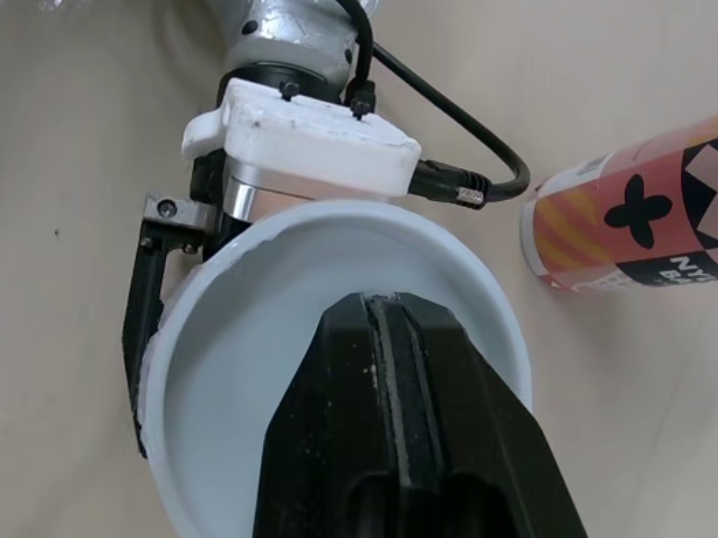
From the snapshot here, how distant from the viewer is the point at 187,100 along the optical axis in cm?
22.3

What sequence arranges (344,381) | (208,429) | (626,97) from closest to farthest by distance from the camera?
(344,381)
(208,429)
(626,97)

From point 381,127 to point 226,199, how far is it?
4.4 centimetres

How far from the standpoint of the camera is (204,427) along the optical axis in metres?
0.091

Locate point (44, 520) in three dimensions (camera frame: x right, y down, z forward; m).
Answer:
(-0.112, 0.090, 0.186)

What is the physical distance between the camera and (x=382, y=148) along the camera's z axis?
0.125 metres

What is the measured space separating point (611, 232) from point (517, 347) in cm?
15.4

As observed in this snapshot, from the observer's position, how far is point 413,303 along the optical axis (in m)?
0.082

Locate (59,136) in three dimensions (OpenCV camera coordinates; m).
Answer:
(-0.117, -0.052, 0.202)

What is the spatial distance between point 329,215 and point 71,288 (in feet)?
0.478

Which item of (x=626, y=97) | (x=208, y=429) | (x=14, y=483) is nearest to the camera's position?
(x=208, y=429)

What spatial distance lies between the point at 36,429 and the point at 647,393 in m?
0.296

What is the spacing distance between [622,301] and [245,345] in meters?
0.258

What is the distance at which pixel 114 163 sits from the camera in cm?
20.9

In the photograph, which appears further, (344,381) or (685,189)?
(685,189)

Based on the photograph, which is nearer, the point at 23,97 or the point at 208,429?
the point at 208,429

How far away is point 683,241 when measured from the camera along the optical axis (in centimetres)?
20.1

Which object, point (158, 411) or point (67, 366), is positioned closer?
point (158, 411)

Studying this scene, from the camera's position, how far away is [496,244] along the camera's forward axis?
0.272 m

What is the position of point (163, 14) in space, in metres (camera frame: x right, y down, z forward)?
(-0.084, -0.109, 0.223)

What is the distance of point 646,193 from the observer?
21.0 centimetres

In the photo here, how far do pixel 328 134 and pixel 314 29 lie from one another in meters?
0.081

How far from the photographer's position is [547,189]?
0.269 m
